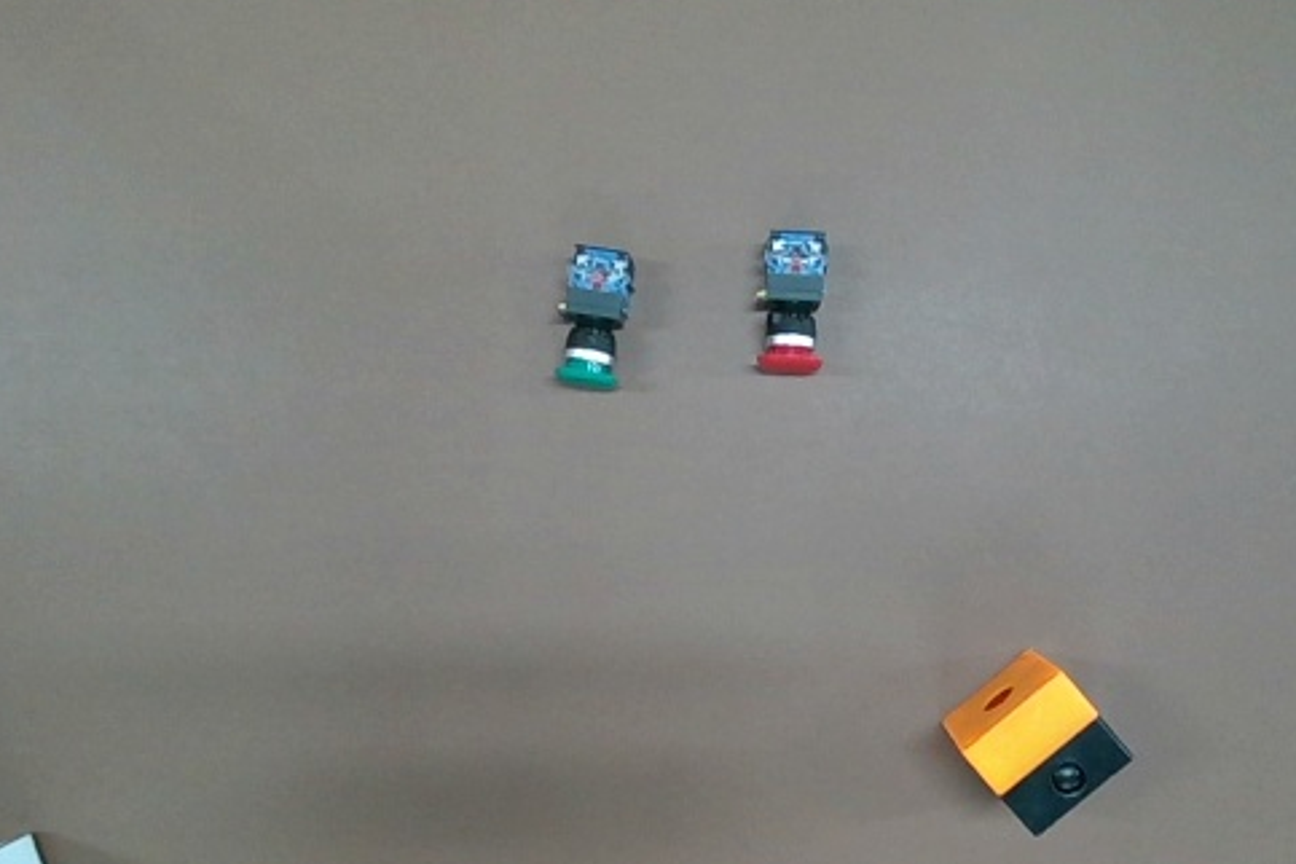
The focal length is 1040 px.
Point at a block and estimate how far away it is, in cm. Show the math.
Pixel: (1031, 733)
Edges: (990, 683), (1083, 797)
Apparent span = √((1083 − 990)² + (797 − 683)²) = 147 px
Physical span ≈ 8.4 cm
Distance from the camera = focal length × physical span ÷ apparent span = 1040 × 8.4 ÷ 147 = 59.4 cm
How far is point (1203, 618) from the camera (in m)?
0.636
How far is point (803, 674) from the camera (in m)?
0.646
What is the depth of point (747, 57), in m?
0.610
